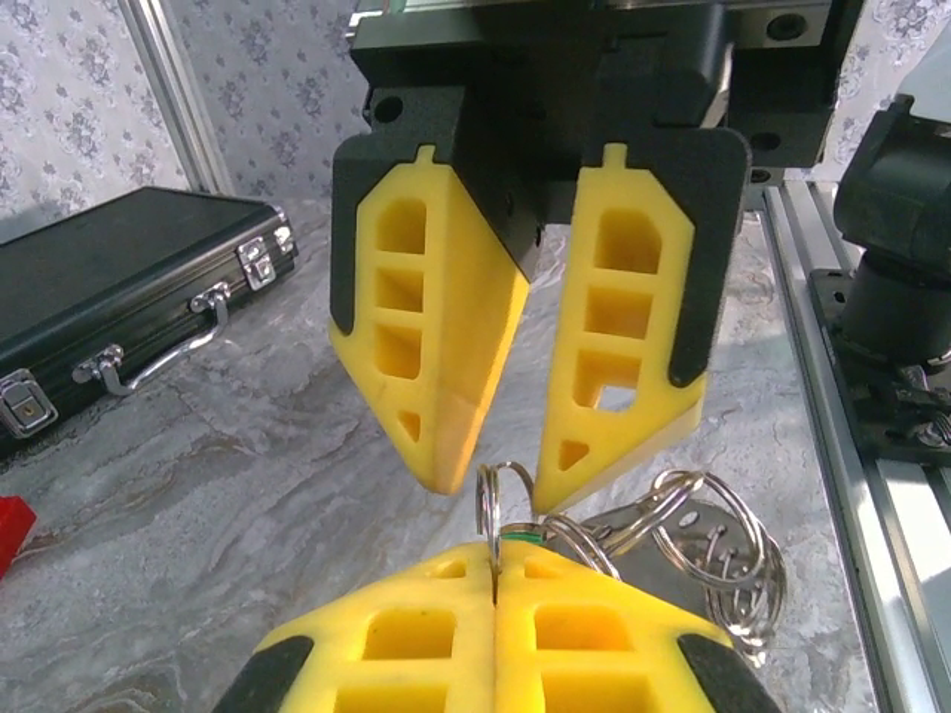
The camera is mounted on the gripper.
**Pushing it toward the image centre, which direction does the red block at (18, 519) go: left or right?**
right

**Would a small move of the gripper to the camera's left take it farther from the red block at (18, 519)?**
no

